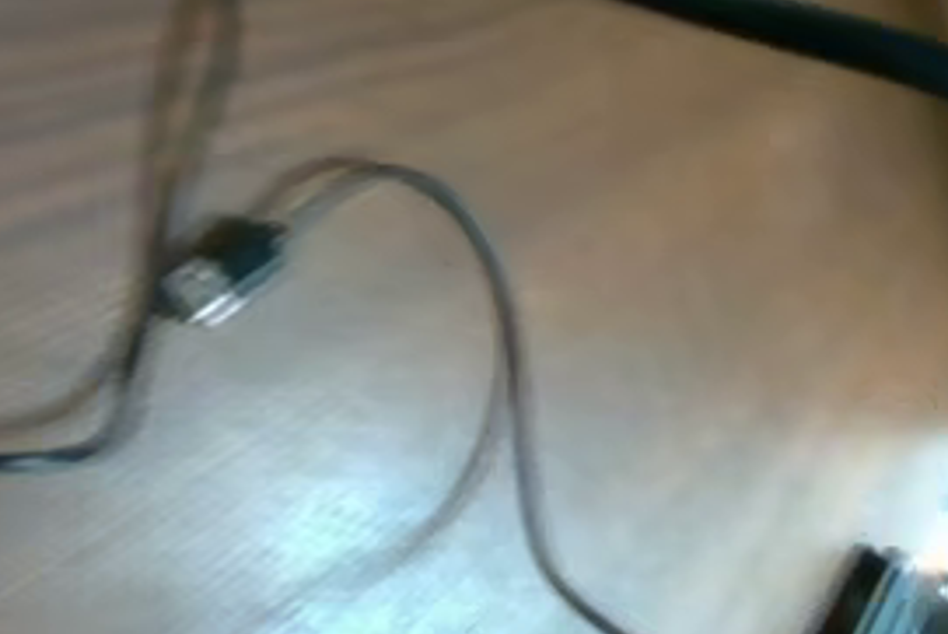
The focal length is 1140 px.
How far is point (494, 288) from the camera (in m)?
0.369
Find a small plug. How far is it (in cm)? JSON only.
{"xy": [232, 260], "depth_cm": 27.9}
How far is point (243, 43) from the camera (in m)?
0.290
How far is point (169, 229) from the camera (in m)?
0.268
